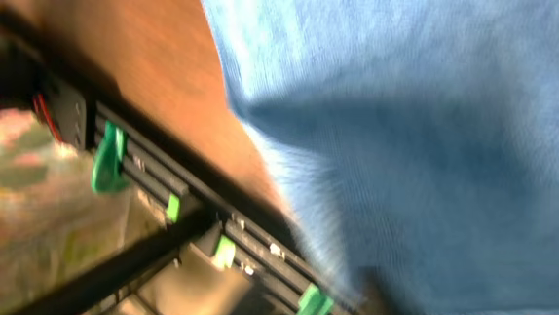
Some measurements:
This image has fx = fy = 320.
Prompt: Is the gripper pointing at the cloth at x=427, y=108 tightly enough, meaning within 4 cm?
Response: no

Prompt: Looking down the gripper's axis, how far ahead of the tips is the cloth?
Response: 10.4 cm

